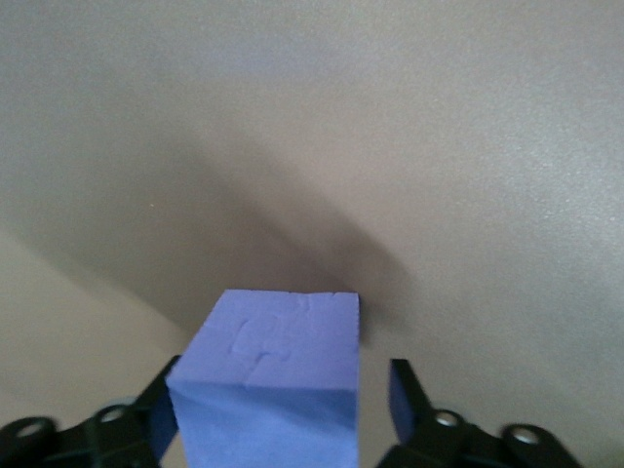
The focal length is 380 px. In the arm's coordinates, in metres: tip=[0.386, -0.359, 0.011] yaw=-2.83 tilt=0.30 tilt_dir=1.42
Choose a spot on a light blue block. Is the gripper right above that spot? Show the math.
Light blue block: at (263, 382)
Where the gripper would land: (291, 381)
Offset right in the image ≈ 0.000 m
Offset up in the image ≈ 0.033 m
Image right, in the arm's axes = (cos(yaw), sin(yaw)) = (cos(-2.83), sin(-2.83)) = (-0.952, -0.307)
Image up, in the arm's axes = (-sin(yaw), cos(yaw)) = (0.307, -0.952)
Move = offset right × image right + offset up × image up = 0.000 × (-0.952, -0.307) + 0.033 × (0.307, -0.952) = (0.010, -0.031) m
Target = tip + move = (0.386, -0.359) + (0.010, -0.031) = (0.396, -0.390) m
Length of the move = √(0.010² + (-0.031)²) = 0.033 m
Lined up (within 0.02 m)? 0.033 ≥ 0.02, so no
